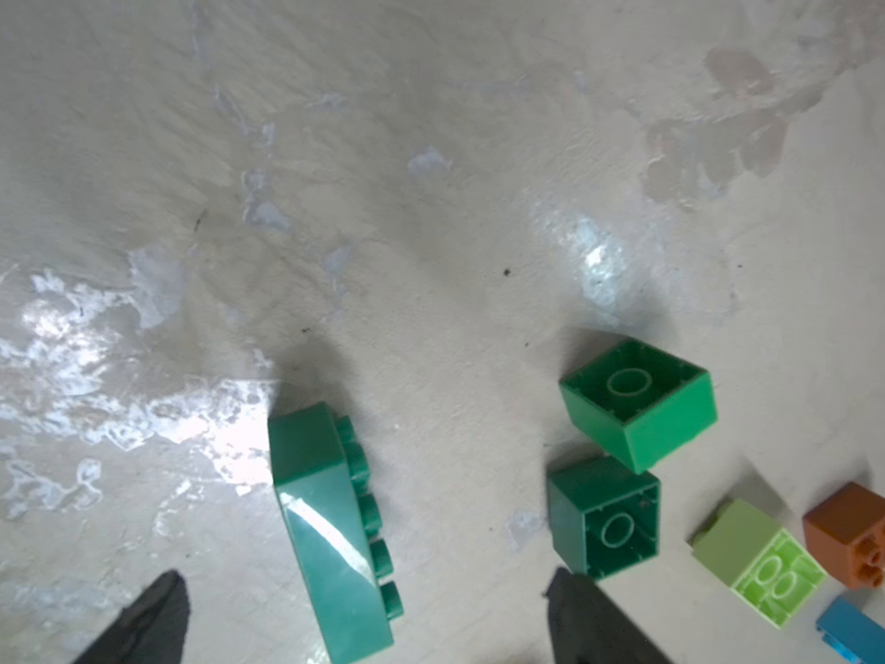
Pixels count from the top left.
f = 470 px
end effector lateral offset to the dark green lego brick @ (640,400) (inches) = right: 3
